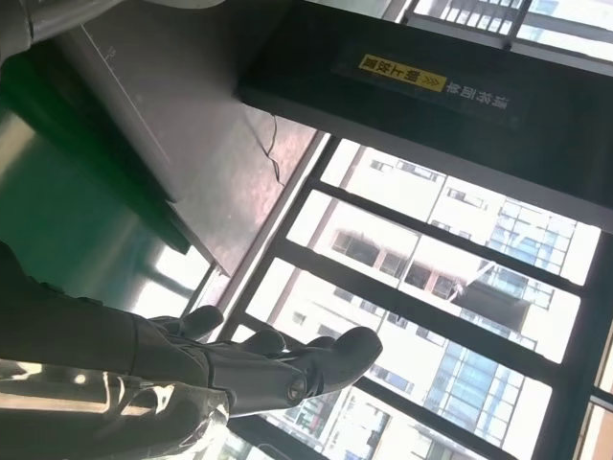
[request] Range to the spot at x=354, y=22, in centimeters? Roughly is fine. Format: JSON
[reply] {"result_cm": 42}
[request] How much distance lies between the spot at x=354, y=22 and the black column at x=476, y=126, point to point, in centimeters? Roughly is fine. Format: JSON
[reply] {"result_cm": 16}
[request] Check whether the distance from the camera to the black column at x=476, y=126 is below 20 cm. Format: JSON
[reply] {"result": false}
